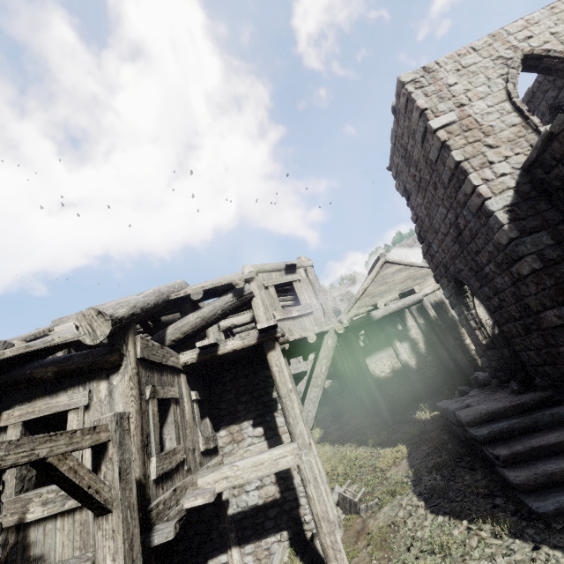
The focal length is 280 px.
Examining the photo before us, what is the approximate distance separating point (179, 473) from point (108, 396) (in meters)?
2.27

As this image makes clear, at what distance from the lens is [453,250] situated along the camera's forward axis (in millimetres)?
9812

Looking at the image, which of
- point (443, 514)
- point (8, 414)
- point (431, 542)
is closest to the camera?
point (8, 414)

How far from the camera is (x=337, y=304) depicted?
133 ft

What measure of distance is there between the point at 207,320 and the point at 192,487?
11.8ft

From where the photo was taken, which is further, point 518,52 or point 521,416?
point 518,52

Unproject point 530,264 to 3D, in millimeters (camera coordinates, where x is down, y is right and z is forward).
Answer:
(-387, 5611, 6355)

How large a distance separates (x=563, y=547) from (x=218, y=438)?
7.44 m

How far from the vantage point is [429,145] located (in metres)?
8.66

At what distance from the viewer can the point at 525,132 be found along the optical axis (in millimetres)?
7297

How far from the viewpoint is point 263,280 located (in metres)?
10.5

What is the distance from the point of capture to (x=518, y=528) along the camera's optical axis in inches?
203

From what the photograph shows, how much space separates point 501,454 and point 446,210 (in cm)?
685

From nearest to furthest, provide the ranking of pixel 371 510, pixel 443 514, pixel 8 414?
pixel 8 414, pixel 443 514, pixel 371 510

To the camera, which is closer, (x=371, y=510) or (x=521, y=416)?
(x=521, y=416)

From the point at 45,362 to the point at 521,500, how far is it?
9.41 meters

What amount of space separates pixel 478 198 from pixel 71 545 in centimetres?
1030

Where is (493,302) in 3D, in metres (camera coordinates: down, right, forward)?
(0.63, 6.45, 8.62)

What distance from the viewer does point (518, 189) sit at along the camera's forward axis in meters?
6.93

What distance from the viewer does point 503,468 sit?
6227 millimetres

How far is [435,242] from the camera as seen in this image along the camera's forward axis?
36.0ft

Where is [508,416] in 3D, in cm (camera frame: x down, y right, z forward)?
(350, 588, 734)

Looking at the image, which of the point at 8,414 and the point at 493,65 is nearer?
the point at 8,414
